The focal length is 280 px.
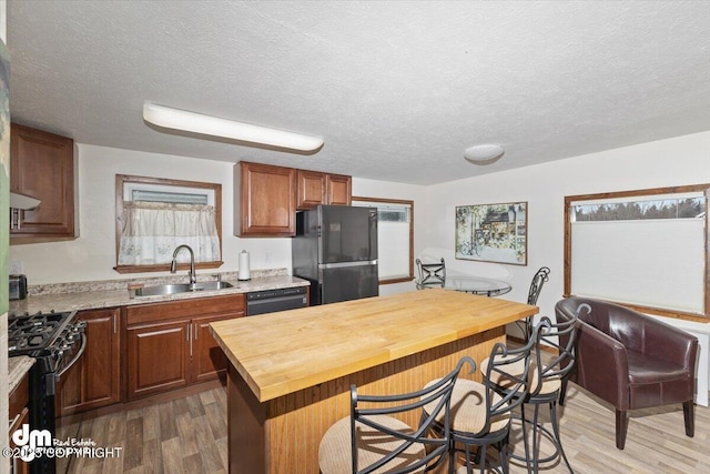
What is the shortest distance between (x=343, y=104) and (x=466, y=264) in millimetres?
3473

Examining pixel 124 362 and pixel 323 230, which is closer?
pixel 124 362

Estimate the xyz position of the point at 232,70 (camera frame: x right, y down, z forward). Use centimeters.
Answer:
(-66, -89, 152)

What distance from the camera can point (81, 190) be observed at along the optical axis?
2723mm

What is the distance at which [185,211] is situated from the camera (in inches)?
125

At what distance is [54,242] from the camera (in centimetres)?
263

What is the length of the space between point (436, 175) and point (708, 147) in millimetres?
2615

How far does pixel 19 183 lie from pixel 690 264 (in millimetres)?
5622

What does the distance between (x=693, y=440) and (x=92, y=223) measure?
5.31 m

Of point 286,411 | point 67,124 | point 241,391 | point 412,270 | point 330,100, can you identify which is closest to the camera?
point 286,411

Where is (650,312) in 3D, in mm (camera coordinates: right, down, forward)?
(2912, 743, 2803)

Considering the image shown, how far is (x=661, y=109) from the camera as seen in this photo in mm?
2041

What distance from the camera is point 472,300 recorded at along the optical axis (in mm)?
2117

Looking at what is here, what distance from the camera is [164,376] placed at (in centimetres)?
257

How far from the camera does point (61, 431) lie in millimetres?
1739

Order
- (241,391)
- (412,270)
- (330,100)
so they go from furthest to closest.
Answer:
(412,270) > (330,100) > (241,391)

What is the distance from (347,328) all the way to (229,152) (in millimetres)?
2383

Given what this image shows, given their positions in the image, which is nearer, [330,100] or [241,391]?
[241,391]

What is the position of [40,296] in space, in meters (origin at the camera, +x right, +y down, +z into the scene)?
(-2.76, 0.53, 2.49)

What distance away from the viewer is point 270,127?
229 cm

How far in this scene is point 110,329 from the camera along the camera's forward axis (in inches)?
92.7

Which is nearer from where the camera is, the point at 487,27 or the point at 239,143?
the point at 487,27

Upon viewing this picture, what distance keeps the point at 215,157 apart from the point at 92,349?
2.08 metres
